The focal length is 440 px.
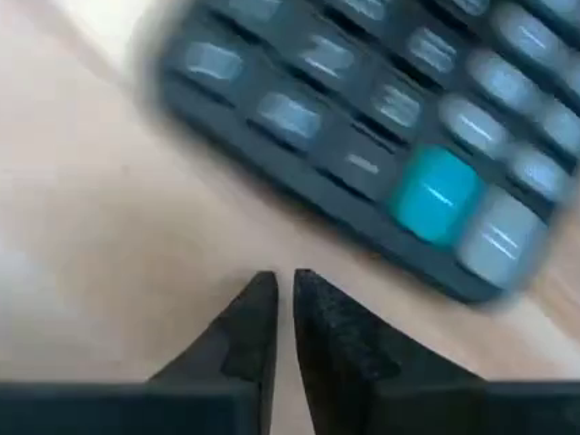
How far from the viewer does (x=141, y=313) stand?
0.097m

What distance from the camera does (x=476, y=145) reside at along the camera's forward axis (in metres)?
0.110

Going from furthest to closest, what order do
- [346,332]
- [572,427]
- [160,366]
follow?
[160,366] > [346,332] > [572,427]

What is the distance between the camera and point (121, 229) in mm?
98

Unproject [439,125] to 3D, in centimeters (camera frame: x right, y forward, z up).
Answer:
(3.5, 10.8, 2.2)

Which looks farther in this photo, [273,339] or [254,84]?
[254,84]

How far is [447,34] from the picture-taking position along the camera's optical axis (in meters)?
0.110

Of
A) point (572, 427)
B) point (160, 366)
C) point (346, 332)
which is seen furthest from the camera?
point (160, 366)

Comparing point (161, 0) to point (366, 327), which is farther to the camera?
point (161, 0)

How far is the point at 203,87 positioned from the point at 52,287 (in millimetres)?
55

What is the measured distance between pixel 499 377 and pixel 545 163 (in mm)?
56

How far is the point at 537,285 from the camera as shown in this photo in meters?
0.124

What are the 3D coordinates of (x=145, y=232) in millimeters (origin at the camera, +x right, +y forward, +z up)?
(-33, 99, -3)

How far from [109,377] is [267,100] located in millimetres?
70

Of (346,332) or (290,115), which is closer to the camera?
(346,332)

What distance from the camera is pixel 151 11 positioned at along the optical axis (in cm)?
10.7

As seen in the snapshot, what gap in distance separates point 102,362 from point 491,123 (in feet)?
0.350

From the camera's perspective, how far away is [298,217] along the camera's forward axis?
108 mm

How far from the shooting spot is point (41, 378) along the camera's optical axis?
0.089m

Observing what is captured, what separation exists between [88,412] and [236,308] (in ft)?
0.156

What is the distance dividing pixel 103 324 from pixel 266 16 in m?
0.078

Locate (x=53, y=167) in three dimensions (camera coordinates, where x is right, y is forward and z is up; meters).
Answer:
(-0.054, 0.096, 0.011)

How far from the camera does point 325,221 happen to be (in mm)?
107
